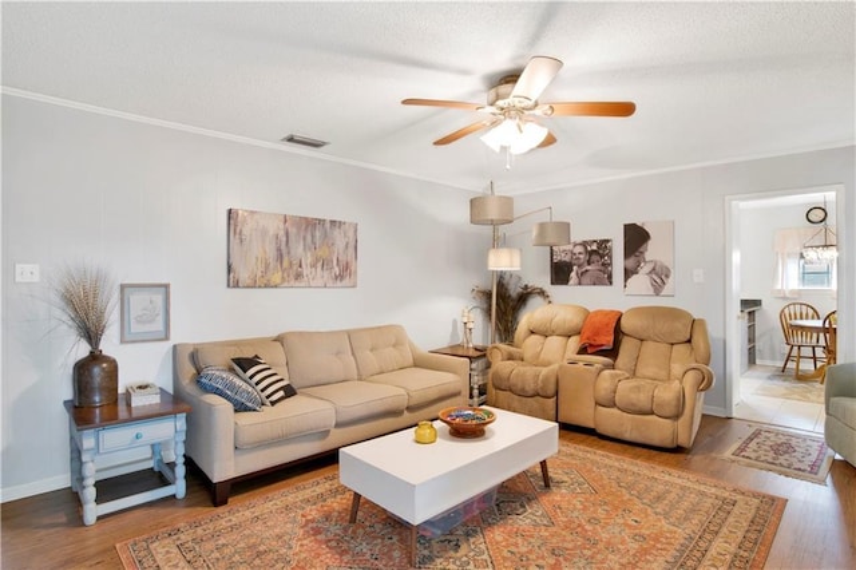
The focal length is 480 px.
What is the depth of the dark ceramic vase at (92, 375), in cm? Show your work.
Endpoints: (95, 350), (95, 407)
Real span ≈ 33.6 cm
Span in pixels = 407 - 350 = 57 px
Distance from the camera = focal length * real span / span in pixels = 480 * 33.6 / 57 = 282.9 cm
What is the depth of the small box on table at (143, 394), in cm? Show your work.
Endpoints: (127, 394), (160, 394)
Real span ≈ 20.4 cm
Span in pixels = 160 - 127 = 33 px
Distance from the camera = focal length * real span / span in pixels = 480 * 20.4 / 33 = 296.7 cm
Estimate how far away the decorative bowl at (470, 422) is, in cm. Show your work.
Endpoints: (438, 417), (496, 417)
Real span ≈ 33.0 cm
Span in pixels = 496 - 438 = 58 px
Distance from the camera = focal length * real span / span in pixels = 480 * 33.0 / 58 = 273.1 cm
